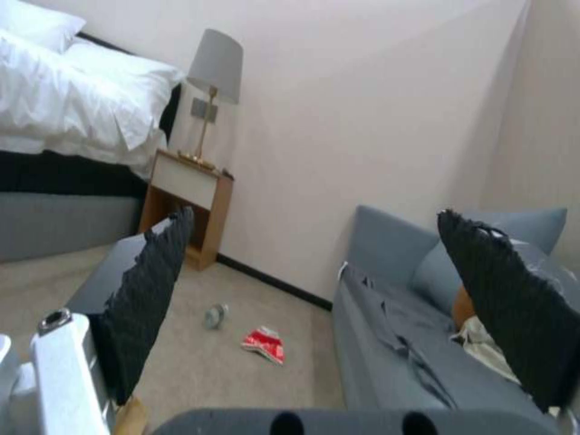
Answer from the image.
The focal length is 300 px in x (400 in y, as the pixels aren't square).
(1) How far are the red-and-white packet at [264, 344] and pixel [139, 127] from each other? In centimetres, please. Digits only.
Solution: 98.7
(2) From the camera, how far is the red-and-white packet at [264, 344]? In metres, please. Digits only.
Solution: 1.155
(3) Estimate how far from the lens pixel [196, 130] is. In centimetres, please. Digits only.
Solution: 206.1
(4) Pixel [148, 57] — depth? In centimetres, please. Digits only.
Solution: 206.8
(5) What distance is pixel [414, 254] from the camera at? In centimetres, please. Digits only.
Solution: 178.9
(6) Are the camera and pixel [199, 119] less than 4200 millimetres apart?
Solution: Yes.
